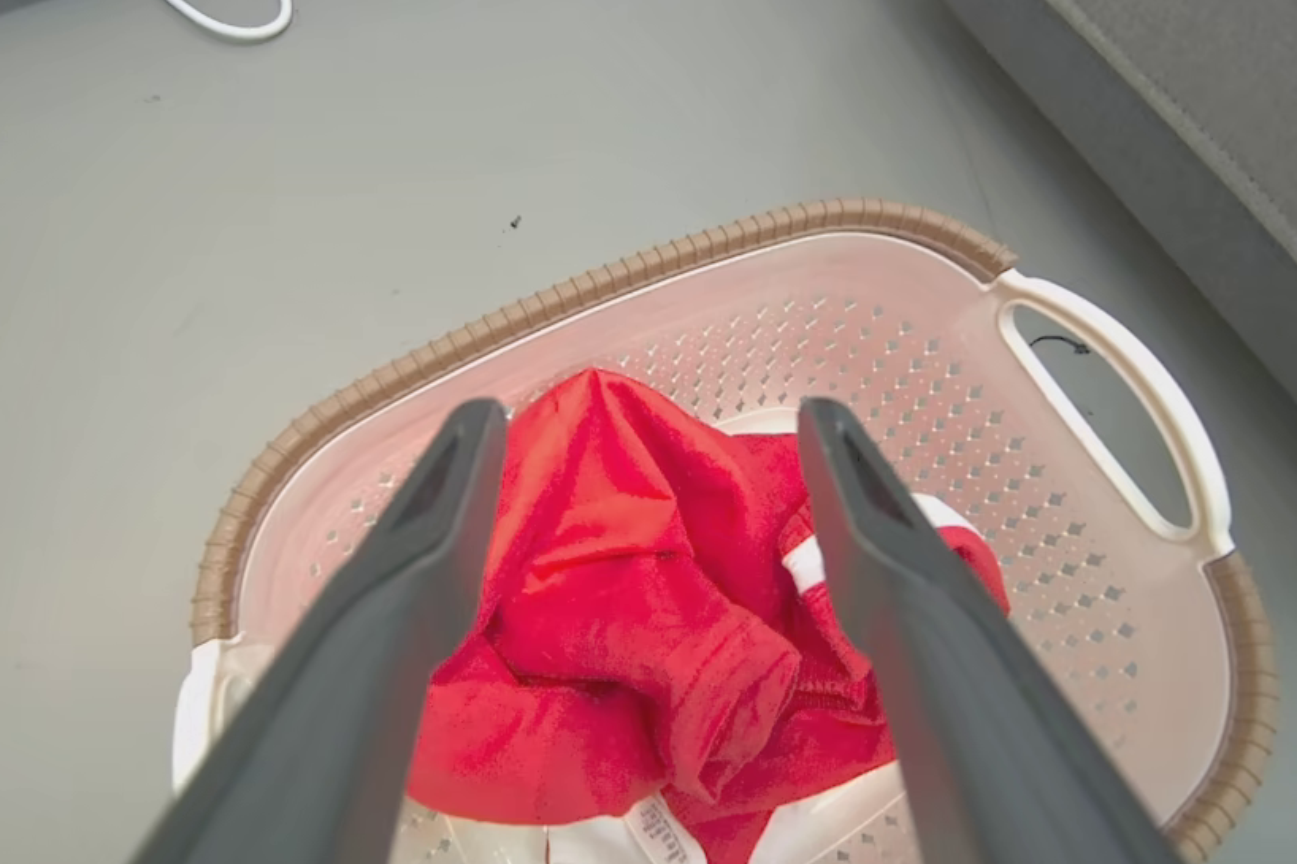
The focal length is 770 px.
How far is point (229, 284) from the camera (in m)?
0.427
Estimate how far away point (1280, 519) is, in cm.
40.9
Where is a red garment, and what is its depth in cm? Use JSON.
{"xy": [649, 672], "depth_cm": 22.9}
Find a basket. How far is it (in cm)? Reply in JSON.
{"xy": [845, 297], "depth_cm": 30.4}
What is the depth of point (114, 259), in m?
0.428
